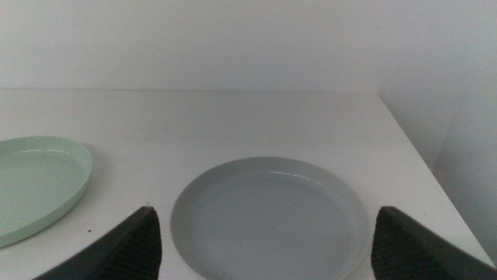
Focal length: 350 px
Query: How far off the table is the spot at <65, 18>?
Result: ~4.6 in.
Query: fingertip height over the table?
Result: ~6.5 in.
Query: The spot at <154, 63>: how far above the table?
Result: ~1.8 in.
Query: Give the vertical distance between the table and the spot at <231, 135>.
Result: ~0.0 in.
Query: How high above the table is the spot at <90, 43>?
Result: ~3.0 in.
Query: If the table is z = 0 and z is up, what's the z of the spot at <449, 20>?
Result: ~5.3 in.
